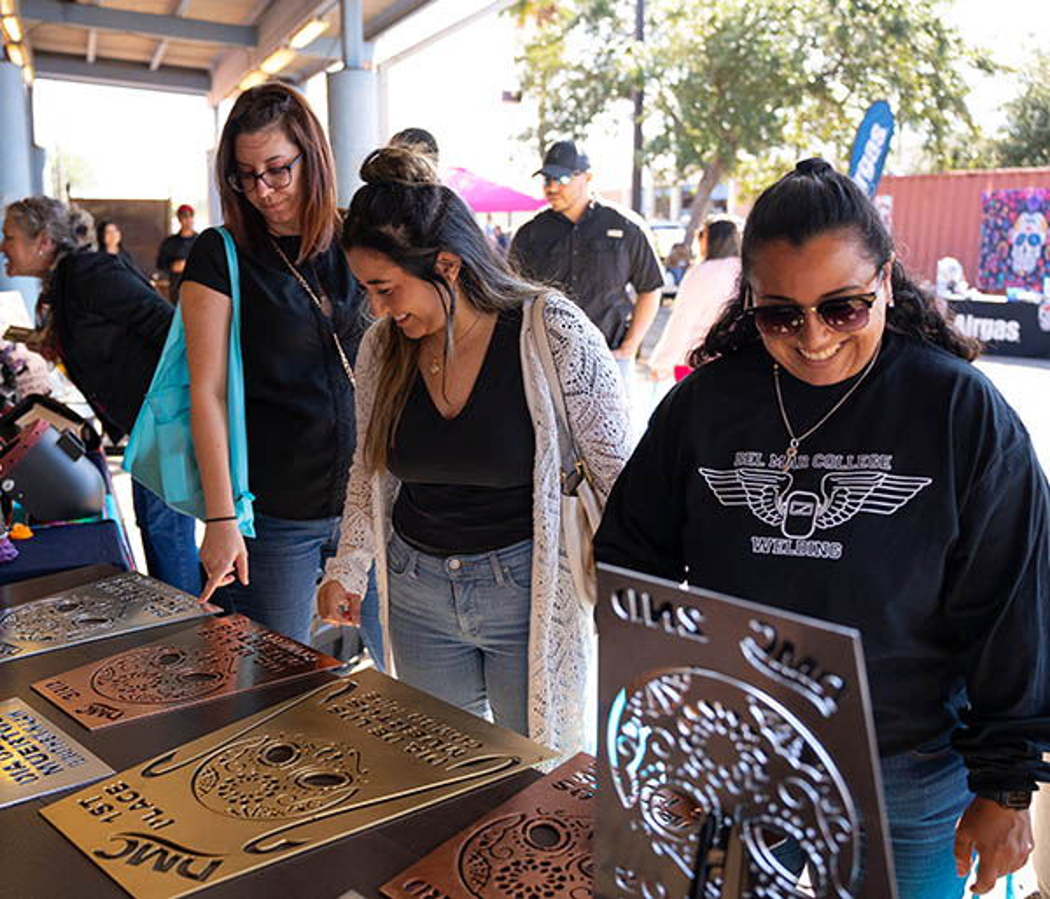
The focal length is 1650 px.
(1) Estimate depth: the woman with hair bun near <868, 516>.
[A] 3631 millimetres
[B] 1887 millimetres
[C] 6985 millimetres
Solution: B
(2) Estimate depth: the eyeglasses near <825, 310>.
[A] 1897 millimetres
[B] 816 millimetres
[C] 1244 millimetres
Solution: A
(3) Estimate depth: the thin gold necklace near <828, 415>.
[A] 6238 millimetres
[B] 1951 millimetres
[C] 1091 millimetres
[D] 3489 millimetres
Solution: B
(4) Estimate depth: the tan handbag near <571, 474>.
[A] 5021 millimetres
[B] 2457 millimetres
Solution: B
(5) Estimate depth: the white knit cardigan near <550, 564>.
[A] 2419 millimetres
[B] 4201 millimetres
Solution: A
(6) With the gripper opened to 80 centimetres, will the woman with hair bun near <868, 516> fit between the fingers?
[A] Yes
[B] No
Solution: A
